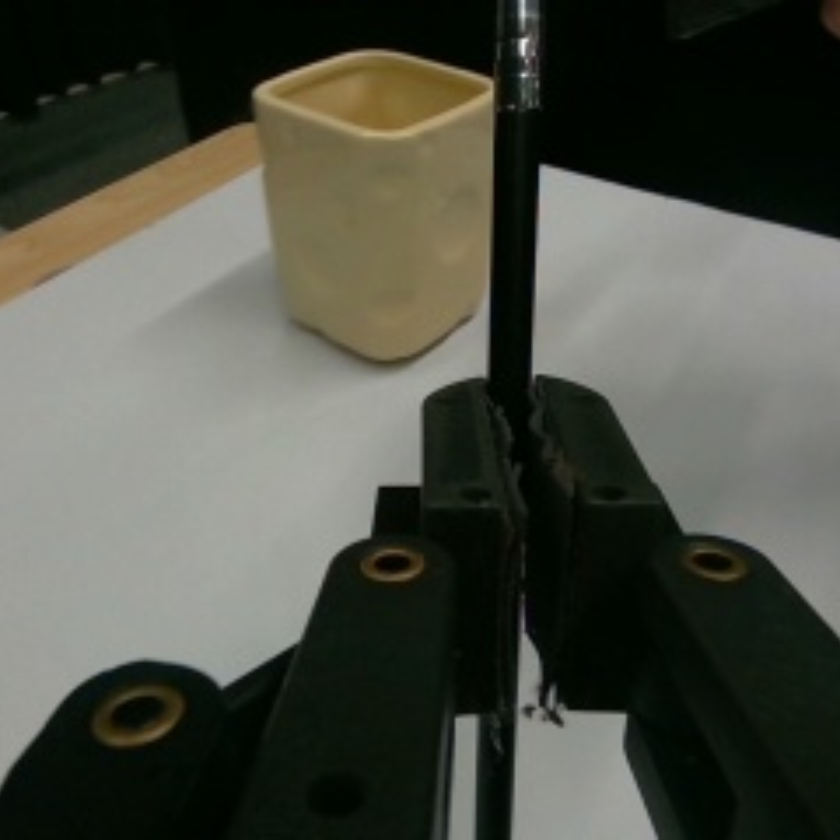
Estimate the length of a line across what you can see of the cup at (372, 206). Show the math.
True span: about 14.1 cm
Opposite edges: (372, 54), (372, 358)
Span in pixels = 358 - 54 = 304 px
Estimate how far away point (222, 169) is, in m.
0.548
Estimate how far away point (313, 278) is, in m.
0.338
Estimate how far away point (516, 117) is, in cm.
9.0
